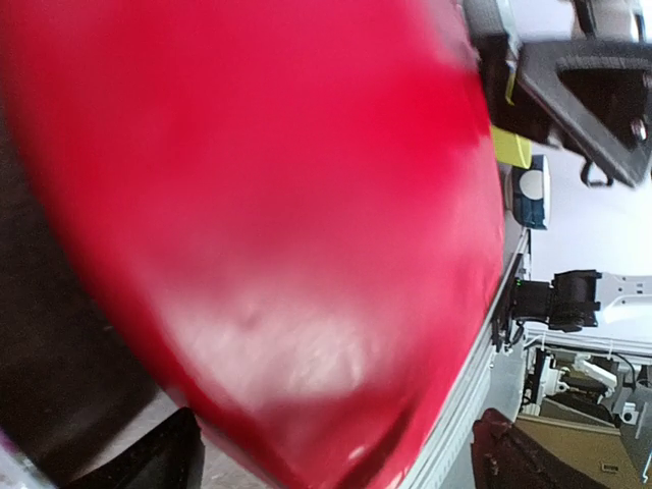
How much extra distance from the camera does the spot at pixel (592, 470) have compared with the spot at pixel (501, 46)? 1499 mm
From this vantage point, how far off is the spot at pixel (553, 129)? 159 mm
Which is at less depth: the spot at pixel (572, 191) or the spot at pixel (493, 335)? the spot at pixel (493, 335)
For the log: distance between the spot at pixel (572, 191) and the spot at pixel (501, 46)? 510 mm
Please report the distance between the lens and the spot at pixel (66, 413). 77 mm
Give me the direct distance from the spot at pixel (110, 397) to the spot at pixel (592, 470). 2947 mm
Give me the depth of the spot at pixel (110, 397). 89 mm
